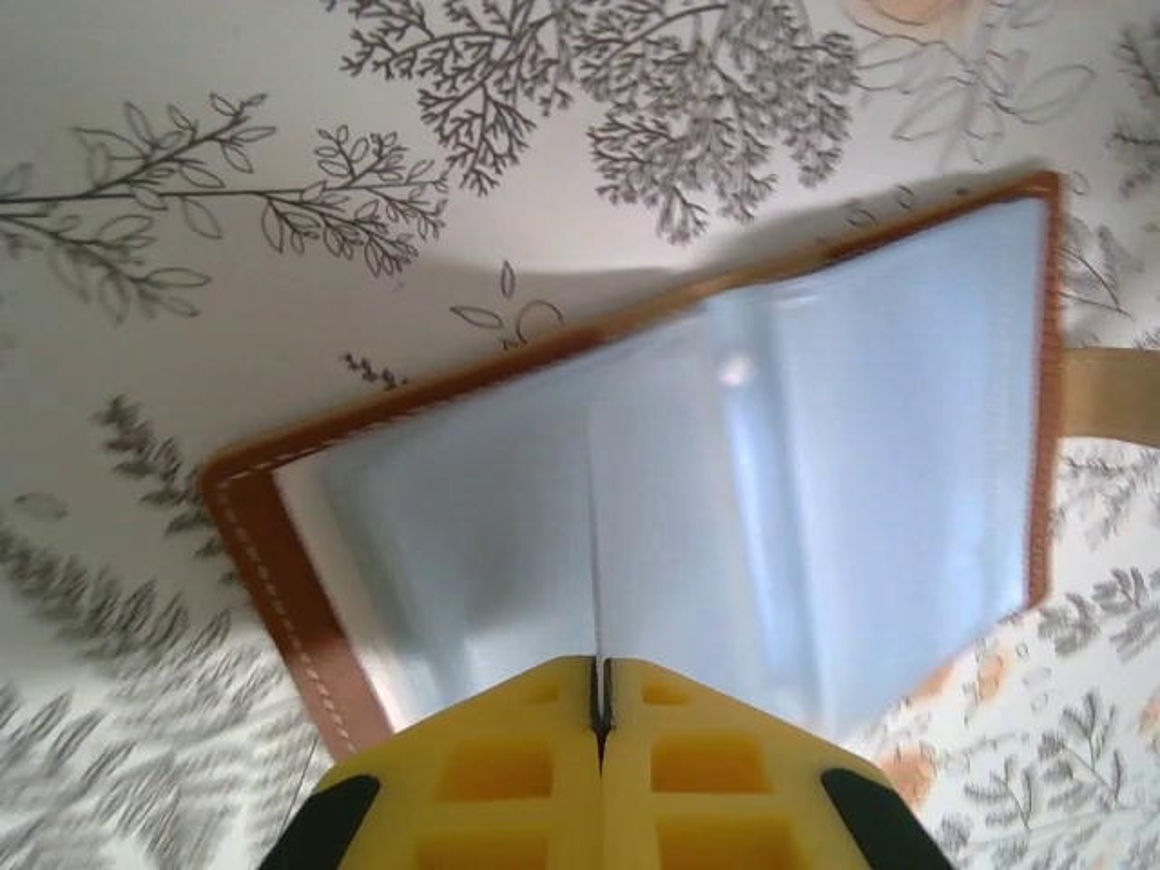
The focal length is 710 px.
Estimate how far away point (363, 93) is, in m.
0.087
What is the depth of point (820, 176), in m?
0.117
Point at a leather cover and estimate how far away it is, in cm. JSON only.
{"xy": [240, 488], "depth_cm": 9.4}
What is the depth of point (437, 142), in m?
0.092
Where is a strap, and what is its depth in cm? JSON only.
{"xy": [1110, 381], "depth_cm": 15.7}
